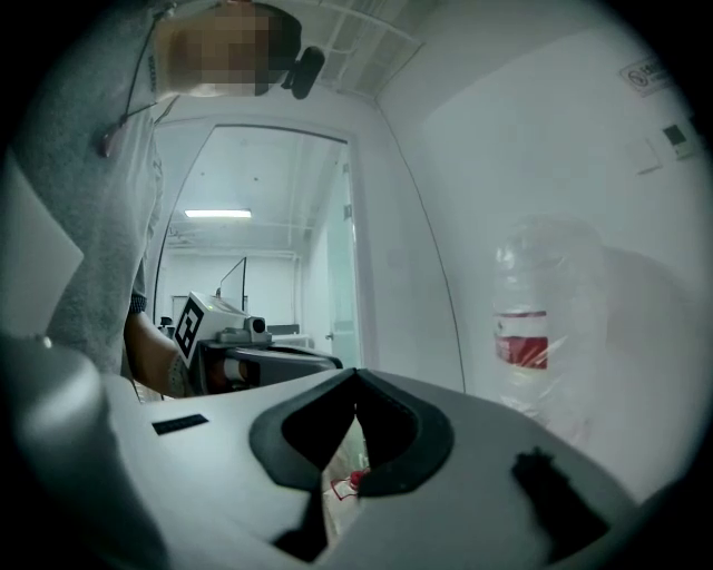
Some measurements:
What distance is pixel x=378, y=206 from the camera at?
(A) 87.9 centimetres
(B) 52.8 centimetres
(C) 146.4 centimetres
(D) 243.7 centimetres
(A) 87.9 centimetres

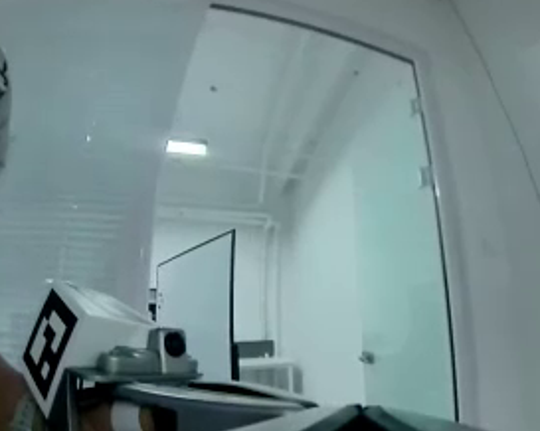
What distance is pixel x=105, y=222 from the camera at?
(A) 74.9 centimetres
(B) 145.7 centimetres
(A) 74.9 centimetres

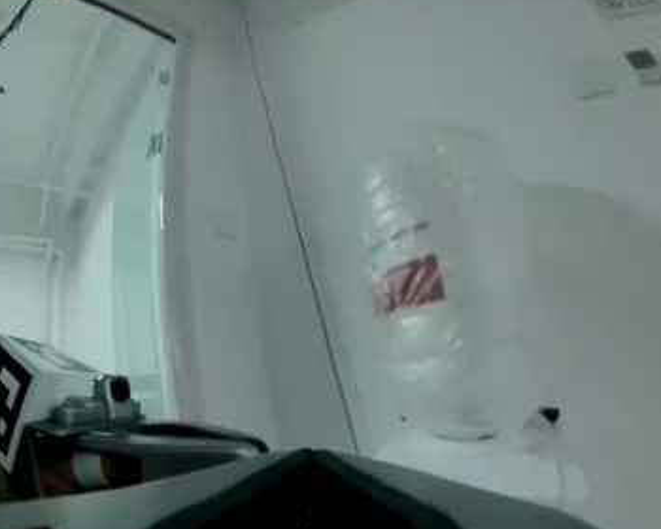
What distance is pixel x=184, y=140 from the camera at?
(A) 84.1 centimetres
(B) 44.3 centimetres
(A) 84.1 centimetres

